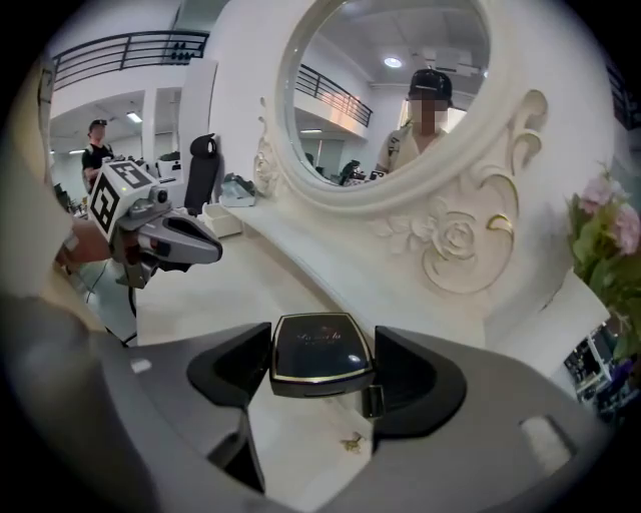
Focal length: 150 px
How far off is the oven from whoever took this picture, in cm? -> not in the image
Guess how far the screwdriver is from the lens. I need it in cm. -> not in the image
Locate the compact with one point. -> (318, 351)
